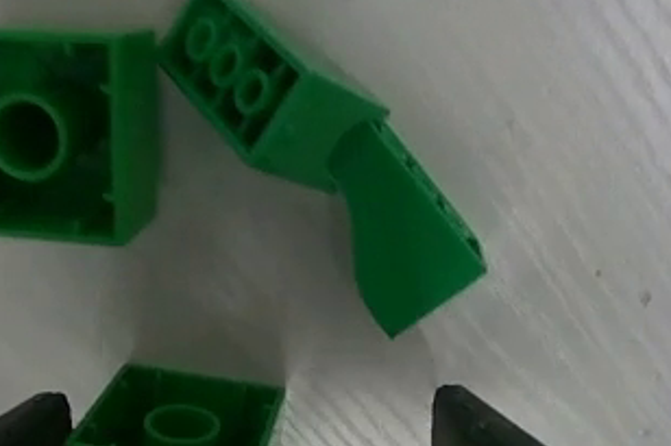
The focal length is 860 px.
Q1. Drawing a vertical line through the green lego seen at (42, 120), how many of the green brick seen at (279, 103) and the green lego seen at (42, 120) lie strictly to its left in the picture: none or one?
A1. None.

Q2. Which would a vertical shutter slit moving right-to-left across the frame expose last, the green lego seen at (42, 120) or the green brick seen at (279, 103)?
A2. The green lego.

